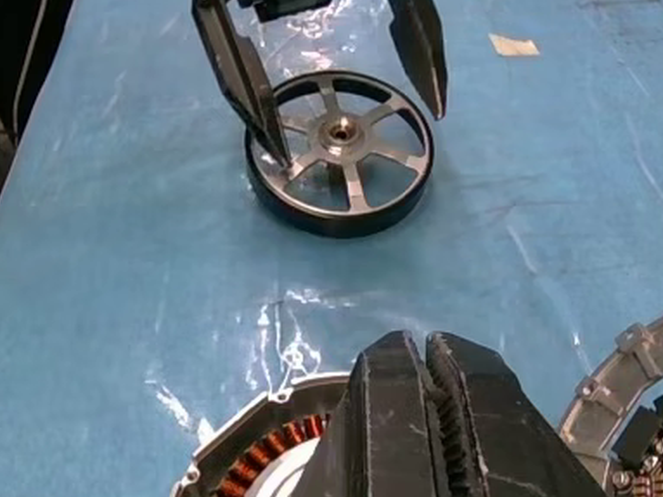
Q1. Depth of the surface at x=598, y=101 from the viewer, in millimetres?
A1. 383mm

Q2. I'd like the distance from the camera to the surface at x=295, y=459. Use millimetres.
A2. 188mm

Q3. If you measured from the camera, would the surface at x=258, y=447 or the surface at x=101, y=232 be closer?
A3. the surface at x=258, y=447

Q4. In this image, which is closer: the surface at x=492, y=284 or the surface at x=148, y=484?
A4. the surface at x=148, y=484

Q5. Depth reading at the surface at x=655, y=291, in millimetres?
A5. 274mm

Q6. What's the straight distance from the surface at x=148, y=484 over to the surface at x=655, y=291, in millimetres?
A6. 207mm

